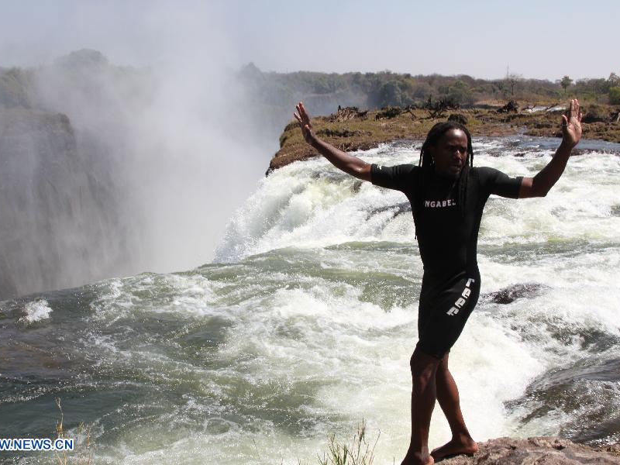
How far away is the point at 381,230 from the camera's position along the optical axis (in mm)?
12255

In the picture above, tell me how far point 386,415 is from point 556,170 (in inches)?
103

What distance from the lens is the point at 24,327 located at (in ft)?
25.3

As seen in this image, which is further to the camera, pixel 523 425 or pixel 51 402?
pixel 51 402

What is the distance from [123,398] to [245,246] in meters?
10.6

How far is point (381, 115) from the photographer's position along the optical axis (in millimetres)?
29174

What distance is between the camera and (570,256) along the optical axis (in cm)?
915

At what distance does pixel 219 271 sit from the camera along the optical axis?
31.8 ft

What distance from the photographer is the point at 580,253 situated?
30.4ft

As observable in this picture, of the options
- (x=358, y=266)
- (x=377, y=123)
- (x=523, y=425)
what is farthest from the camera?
(x=377, y=123)

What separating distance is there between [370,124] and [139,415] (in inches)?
903

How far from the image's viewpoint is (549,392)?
4650mm

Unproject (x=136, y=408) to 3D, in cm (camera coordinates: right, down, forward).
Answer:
(-146, 148, 523)

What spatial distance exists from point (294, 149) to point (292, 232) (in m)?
8.15

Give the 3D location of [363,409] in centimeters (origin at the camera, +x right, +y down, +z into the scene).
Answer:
(41, 136, 480)

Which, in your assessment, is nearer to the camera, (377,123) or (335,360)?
(335,360)

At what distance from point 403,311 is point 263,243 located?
7659 millimetres

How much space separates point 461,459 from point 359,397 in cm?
206

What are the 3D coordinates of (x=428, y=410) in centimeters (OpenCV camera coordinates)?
(55, 82, 289)

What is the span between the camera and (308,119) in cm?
334

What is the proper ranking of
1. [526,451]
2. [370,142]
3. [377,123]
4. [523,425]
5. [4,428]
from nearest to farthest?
1. [526,451]
2. [523,425]
3. [4,428]
4. [370,142]
5. [377,123]

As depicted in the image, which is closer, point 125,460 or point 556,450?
point 556,450

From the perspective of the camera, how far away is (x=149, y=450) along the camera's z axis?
4.51m
